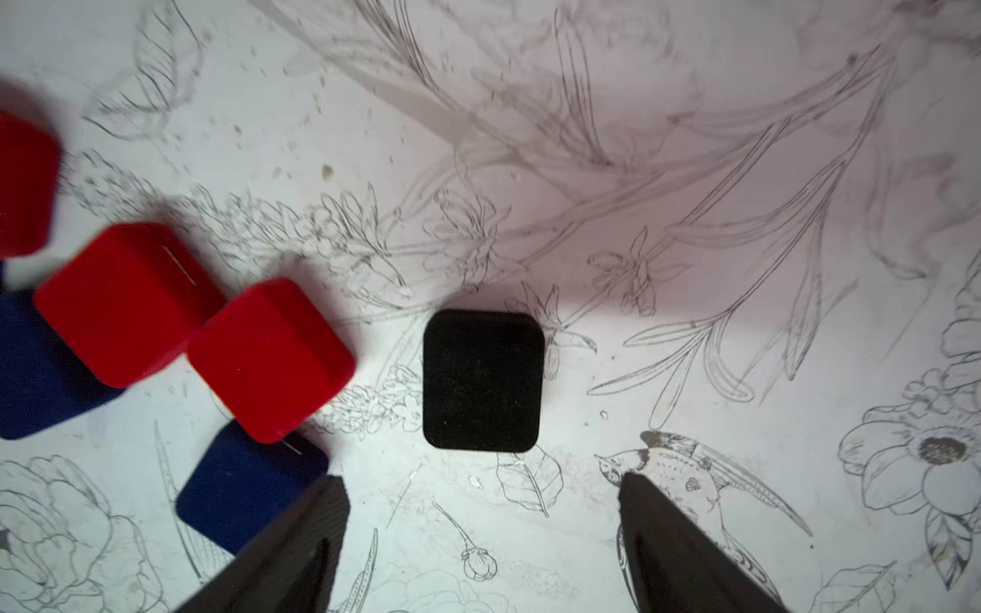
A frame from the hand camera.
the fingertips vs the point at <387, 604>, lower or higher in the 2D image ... higher
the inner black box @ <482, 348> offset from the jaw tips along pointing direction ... 2.4 in
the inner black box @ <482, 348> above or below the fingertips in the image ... above
